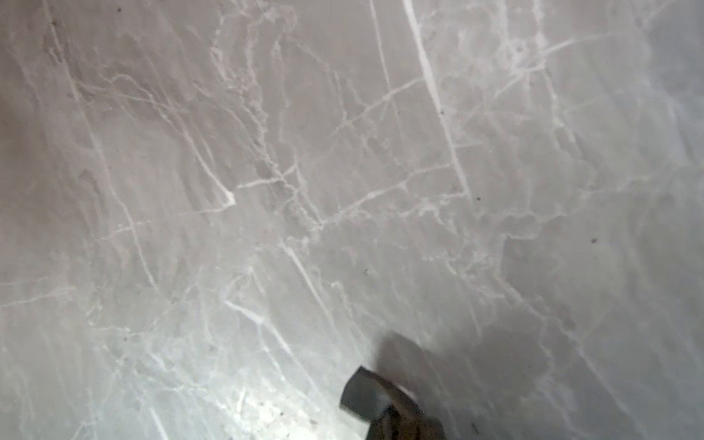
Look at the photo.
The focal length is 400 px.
What depth would a depth sensor at the camera report for pixel <43, 322>? Reply in plain English.
It's 15.2 cm away.

Pick the nearer of pixel <322, 38> and pixel <664, 419>. Reply in plain English.
Pretty sure it's pixel <664, 419>.

Would pixel <363, 344> be more than 20 cm from the camera in this shot?
no

From where this photo was taken, how far away is pixel <702, 60>? Reply in plain English.
Approximately 8.3 cm.

Calculate the distance from pixel <322, 38> to pixel <43, 322>. Reply in plain English.
12.9 cm or so.

Now find how far pixel <363, 344> is from pixel <664, 419>. Reply in plain English.
Approximately 7.5 cm.

Which is closer to the camera if you compare pixel <81, 162> and pixel <685, 352>? Reply in plain English.
The closer one is pixel <685, 352>.

